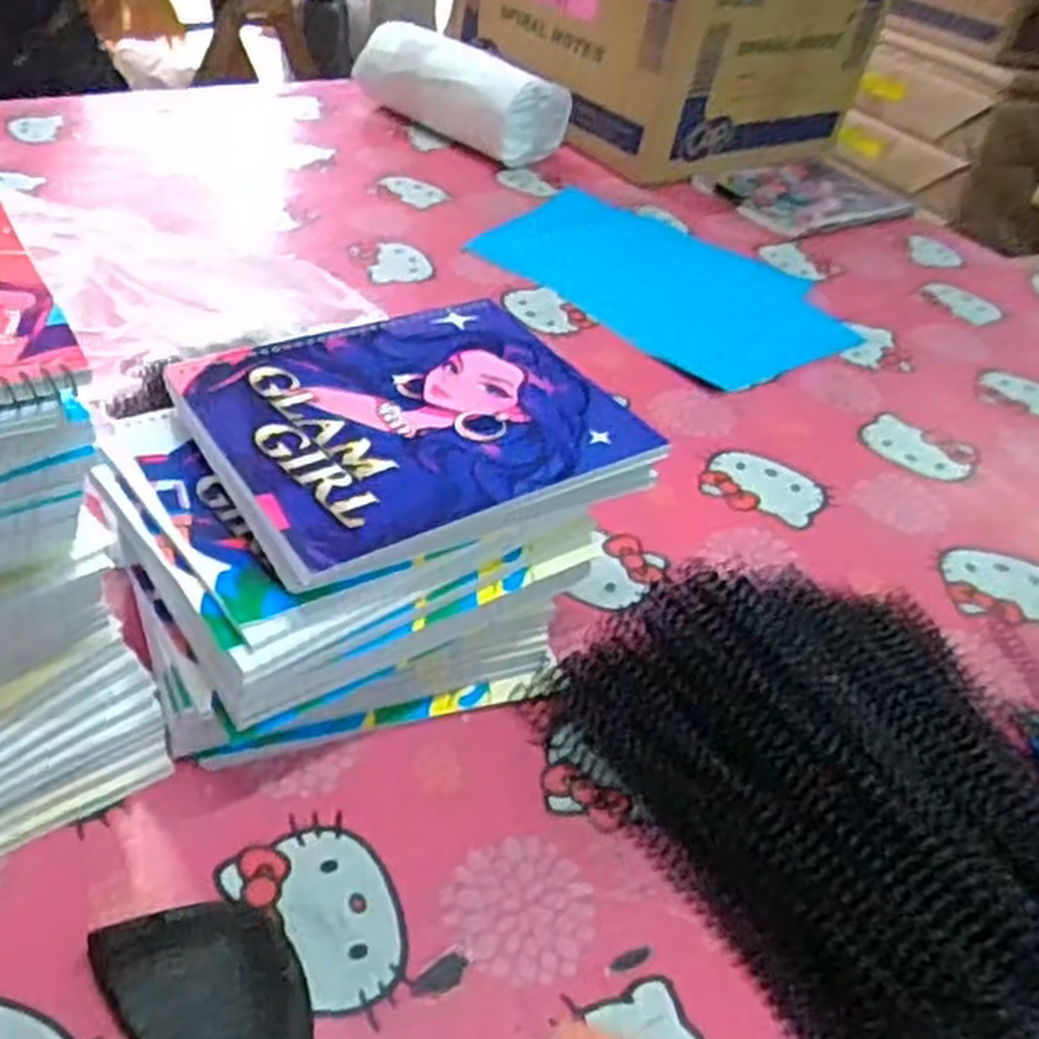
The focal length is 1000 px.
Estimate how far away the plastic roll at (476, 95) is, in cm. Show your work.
Edges: (363, 48), (563, 141)
True size ≈ 26.6 cm
Apparent size = sqrt((563 - 363)^2 + (141 - 48)^2) = 221 px
Distance = focal length * true size / apparent size = 1000 * 26.6 / 221 = 120.4 cm
